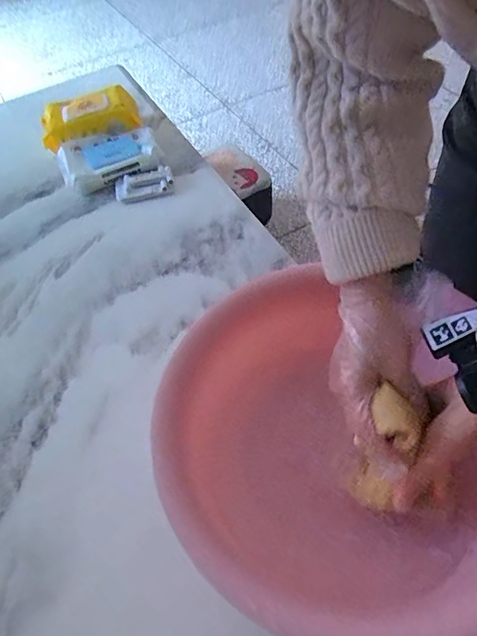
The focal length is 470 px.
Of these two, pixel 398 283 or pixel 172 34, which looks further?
pixel 172 34

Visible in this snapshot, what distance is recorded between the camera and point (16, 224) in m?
0.849

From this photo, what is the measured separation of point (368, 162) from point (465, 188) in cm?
23.5

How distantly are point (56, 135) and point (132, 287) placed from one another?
39.4 centimetres

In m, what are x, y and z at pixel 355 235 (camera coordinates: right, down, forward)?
(0.097, -0.069, 0.391)

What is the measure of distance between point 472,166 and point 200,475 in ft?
1.484

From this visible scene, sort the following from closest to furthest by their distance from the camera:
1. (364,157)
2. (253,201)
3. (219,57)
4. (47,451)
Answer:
(364,157) → (47,451) → (253,201) → (219,57)

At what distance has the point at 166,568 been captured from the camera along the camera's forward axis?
19.64 inches

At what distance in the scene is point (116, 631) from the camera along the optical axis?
0.466 metres

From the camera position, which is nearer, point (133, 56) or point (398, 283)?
point (398, 283)

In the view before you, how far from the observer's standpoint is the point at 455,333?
1.247 ft

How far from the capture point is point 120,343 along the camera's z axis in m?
0.671

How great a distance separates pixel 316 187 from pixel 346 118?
0.190ft

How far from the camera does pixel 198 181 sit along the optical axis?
2.883ft

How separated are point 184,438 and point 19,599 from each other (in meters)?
0.248

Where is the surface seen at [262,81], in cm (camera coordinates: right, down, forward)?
(11.1, -107.5, 213.0)

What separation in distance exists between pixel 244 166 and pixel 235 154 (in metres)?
0.077

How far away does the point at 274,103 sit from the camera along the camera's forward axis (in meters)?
2.005

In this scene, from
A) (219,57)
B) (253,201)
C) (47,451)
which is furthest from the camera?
(219,57)

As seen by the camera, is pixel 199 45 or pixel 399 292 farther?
pixel 199 45

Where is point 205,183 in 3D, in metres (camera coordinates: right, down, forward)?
(-0.062, -0.250, 0.871)

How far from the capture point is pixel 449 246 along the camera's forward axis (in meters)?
0.557

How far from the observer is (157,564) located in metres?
0.502
